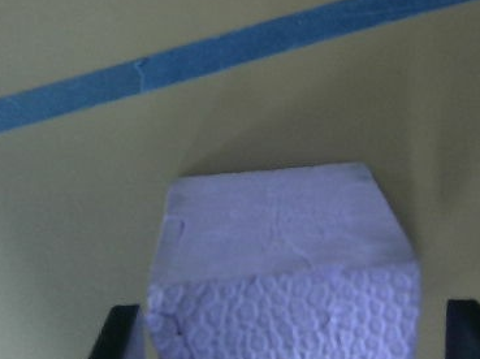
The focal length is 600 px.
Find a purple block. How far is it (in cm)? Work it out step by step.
Pixel: (286, 344)
Edges: (148, 292), (419, 292)
Span in pixels = 419 - 148 = 271 px
Physical span ~ 5.5 cm
Depth = focal length * physical span / span in pixels = 600 * 5.5 / 271 = 12.2 cm
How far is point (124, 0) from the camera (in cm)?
16.9
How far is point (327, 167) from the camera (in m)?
0.18
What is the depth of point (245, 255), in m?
0.13
